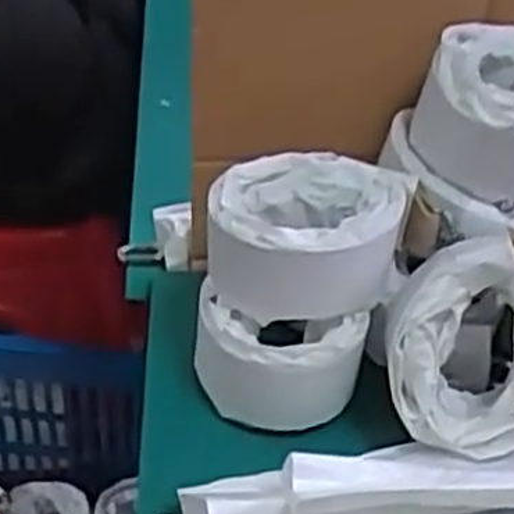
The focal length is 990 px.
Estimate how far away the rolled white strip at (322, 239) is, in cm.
50.2
